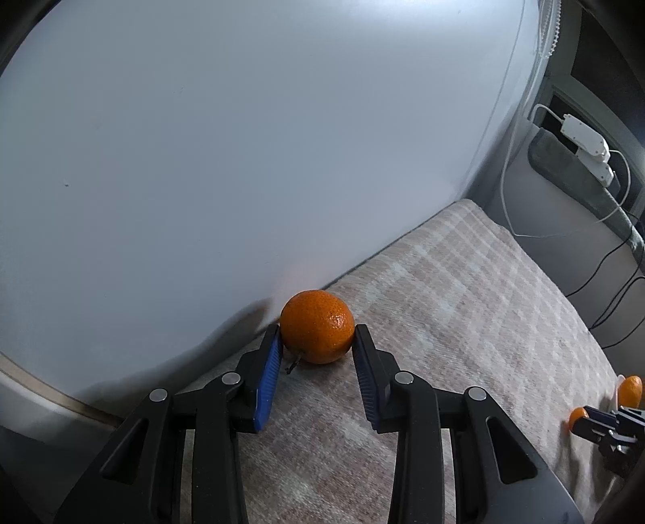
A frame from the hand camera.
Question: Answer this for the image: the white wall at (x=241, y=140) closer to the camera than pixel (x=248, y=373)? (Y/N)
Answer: Y.

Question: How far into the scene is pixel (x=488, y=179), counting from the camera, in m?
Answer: About 0.394 m from the camera.

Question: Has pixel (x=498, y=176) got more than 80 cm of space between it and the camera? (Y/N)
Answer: N.

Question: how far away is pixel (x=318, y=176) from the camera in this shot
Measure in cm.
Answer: Roughly 8.4 cm.

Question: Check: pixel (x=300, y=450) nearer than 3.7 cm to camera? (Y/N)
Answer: N.

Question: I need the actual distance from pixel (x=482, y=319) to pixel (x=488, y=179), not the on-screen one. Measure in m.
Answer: My estimate is 0.382 m.

